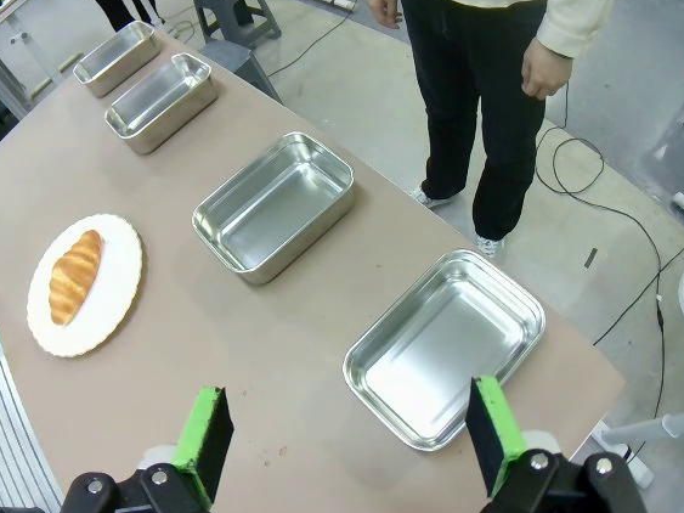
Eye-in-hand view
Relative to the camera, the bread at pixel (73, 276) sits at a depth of fifty-three centimetres.
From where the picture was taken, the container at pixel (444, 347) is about forty-five centimetres away.
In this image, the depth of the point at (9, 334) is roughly fifty-five centimetres.
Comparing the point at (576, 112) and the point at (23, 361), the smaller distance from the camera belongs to the point at (23, 361).
